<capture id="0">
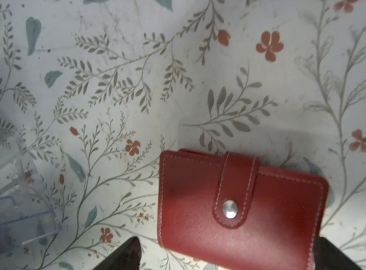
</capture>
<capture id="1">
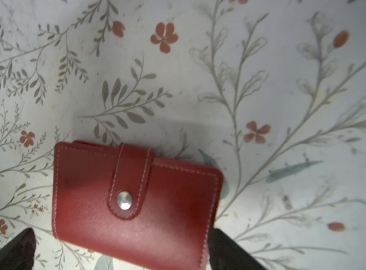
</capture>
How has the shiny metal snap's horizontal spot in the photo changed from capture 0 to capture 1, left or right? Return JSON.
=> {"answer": "left"}
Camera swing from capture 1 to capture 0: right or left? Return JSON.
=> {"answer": "left"}
